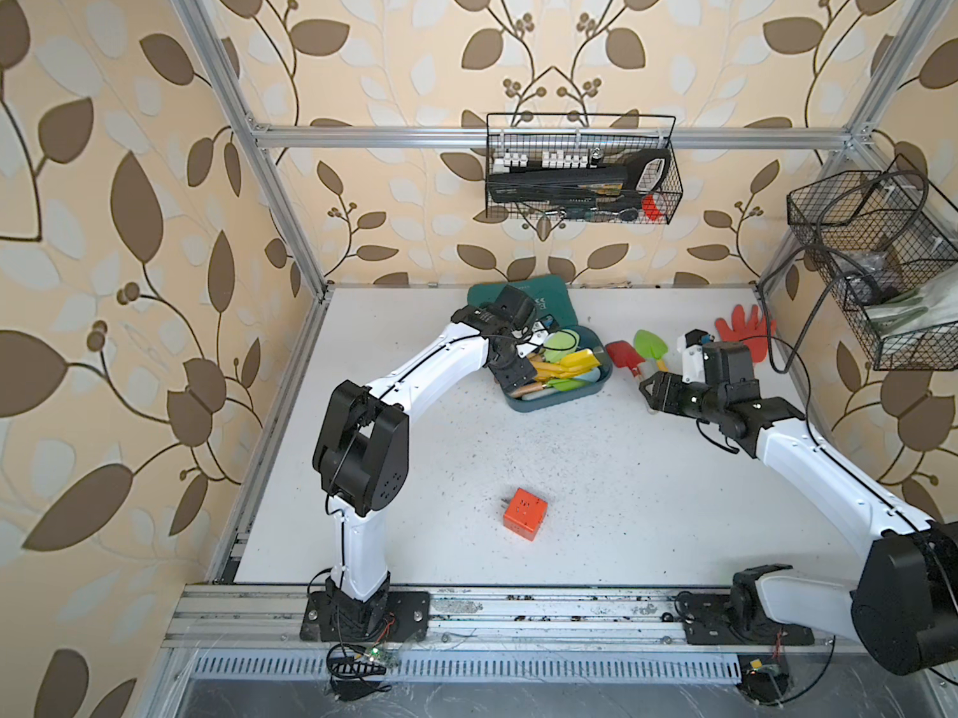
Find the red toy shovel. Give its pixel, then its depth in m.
(621, 353), 1.088 m
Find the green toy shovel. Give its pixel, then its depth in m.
(651, 346), 1.080 m
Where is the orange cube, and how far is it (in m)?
(525, 513), 0.808 m
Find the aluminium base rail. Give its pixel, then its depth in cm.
(523, 614), 76.5 cm
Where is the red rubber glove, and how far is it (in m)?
(741, 329), 1.141 m
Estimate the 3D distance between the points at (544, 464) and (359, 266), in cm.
69.3
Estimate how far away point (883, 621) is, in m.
0.43
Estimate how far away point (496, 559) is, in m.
0.82
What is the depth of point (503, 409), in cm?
99.7
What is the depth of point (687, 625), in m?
0.74
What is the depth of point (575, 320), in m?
1.10
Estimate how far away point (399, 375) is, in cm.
55.1
